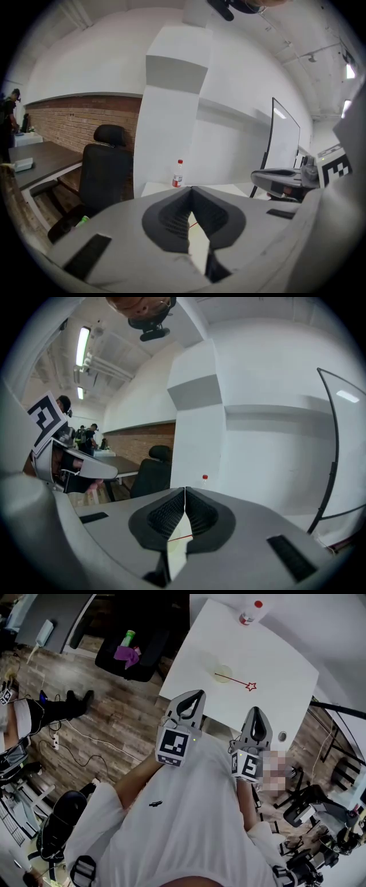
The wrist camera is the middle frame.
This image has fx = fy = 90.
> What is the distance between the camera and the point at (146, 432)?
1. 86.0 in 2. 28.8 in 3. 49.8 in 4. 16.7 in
3
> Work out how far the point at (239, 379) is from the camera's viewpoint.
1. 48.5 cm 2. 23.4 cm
1
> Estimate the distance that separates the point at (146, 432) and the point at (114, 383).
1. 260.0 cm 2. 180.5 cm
1
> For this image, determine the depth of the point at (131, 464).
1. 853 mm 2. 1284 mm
2
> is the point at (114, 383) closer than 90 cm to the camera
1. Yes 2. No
2
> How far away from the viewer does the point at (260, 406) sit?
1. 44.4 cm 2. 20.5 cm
1
